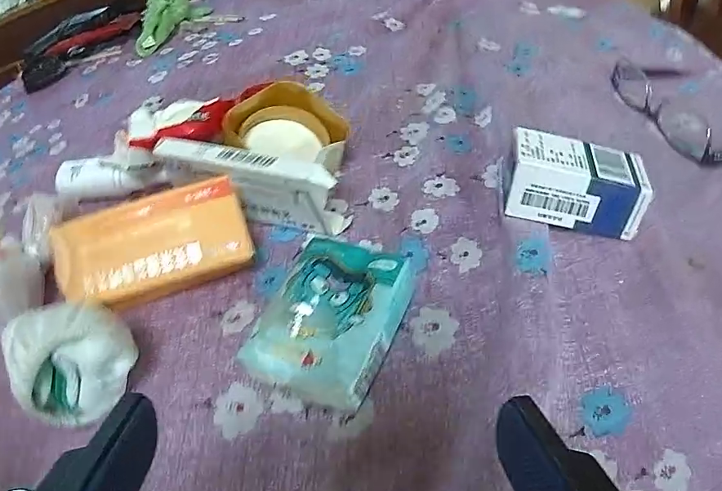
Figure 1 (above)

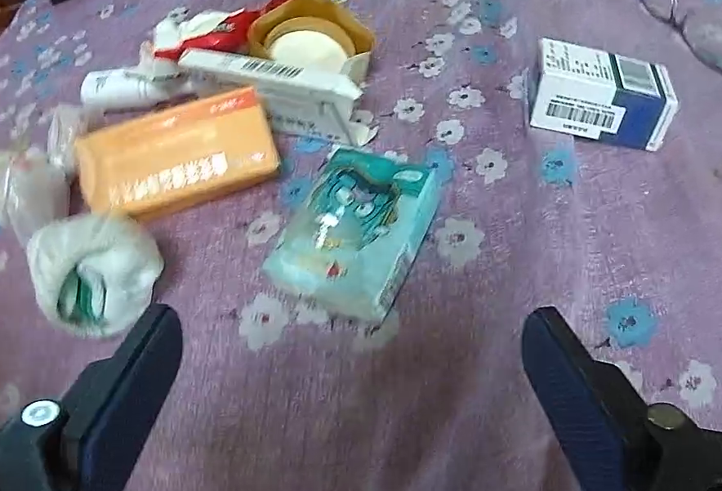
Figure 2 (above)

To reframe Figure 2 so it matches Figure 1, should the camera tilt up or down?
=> Up
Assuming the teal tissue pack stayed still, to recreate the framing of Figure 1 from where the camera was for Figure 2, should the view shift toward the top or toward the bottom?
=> Toward the top
